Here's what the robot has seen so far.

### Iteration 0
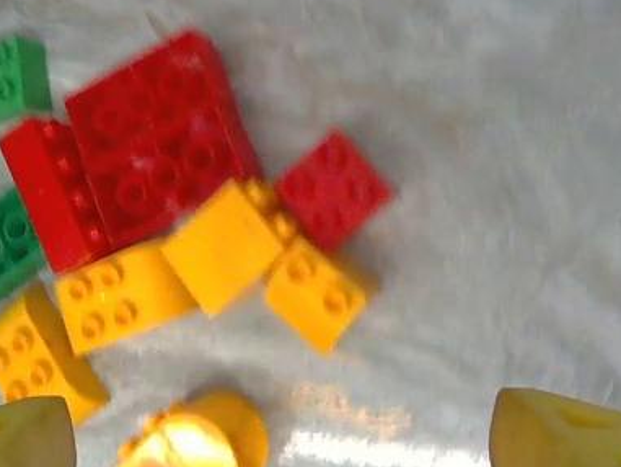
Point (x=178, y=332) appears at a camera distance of 26.7 cm.

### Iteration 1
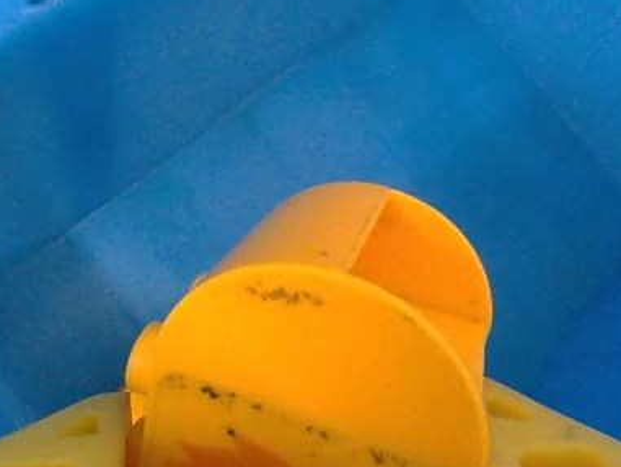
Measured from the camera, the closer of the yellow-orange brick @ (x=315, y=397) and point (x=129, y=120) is the yellow-orange brick @ (x=315, y=397).
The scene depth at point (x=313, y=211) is 8.0 cm.
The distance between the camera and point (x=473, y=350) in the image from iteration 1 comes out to 7.9 cm.

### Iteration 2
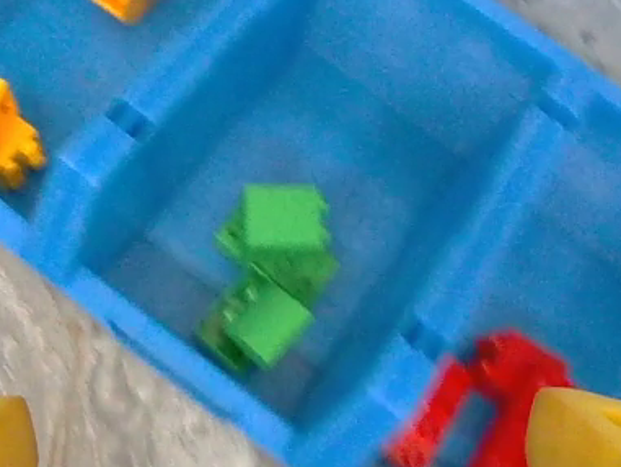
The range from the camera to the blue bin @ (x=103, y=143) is 25.7 cm.
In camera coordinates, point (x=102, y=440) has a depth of 32.8 cm.
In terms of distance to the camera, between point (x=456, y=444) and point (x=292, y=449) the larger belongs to point (x=456, y=444).

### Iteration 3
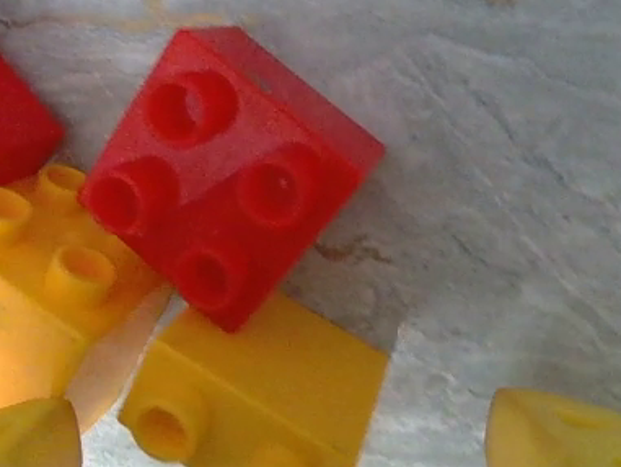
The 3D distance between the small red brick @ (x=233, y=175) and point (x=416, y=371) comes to 4.7 cm.
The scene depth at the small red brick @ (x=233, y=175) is 8.5 cm.
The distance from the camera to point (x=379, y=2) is 9.1 cm.
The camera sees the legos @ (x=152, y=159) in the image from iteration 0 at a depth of 24.5 cm.
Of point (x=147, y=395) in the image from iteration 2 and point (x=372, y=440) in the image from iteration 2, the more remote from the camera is point (x=147, y=395) in the image from iteration 2.

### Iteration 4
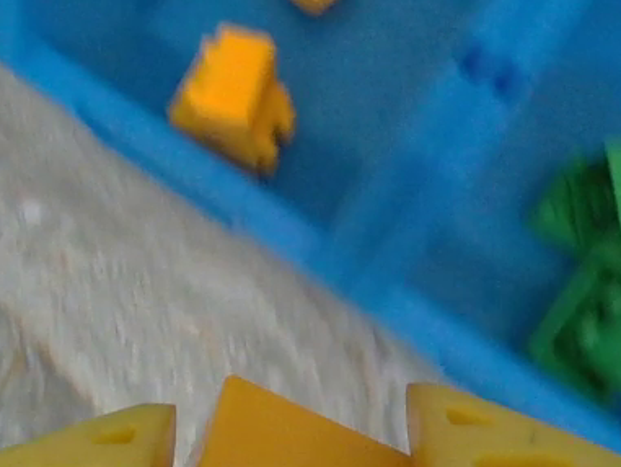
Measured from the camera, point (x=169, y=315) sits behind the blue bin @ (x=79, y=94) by 4.4 cm.
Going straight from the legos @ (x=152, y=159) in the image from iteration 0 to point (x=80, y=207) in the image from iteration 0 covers 3.4 cm.
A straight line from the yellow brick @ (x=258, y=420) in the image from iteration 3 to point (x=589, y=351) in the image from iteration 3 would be 5.2 cm long.
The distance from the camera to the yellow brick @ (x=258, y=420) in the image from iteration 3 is 8.4 cm.
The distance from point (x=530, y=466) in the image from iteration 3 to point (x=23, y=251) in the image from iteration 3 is 7.3 cm.
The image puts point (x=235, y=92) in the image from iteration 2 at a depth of 34.3 cm.
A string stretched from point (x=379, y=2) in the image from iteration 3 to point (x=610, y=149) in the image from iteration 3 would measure 3.9 cm.
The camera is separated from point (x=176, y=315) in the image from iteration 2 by 35.1 cm.
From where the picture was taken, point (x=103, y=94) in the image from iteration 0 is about 24.9 cm away.
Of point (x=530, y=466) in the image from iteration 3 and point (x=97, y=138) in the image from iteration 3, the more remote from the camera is point (x=97, y=138) in the image from iteration 3.
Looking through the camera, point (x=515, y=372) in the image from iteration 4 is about 21.1 cm away.
